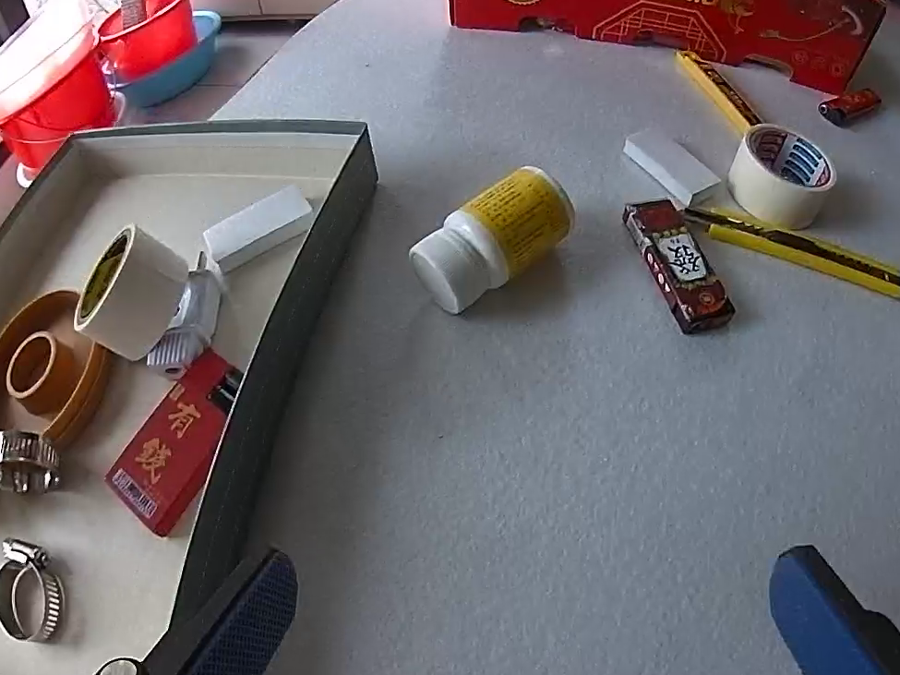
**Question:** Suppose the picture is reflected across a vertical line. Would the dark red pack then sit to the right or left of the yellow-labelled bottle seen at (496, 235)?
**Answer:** left

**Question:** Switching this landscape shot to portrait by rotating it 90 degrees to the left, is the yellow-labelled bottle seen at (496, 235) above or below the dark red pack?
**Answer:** below

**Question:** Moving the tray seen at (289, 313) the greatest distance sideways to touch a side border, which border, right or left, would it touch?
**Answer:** right

